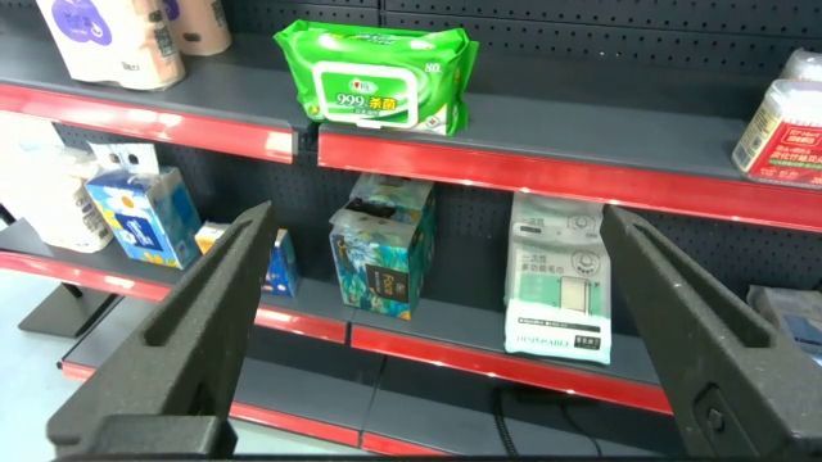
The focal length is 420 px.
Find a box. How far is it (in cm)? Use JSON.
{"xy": [144, 203], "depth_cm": 71.3}
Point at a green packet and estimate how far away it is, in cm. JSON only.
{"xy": [380, 77], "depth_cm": 42.6}
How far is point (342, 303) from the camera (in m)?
0.772
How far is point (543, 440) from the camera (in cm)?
95.0
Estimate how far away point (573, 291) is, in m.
0.713
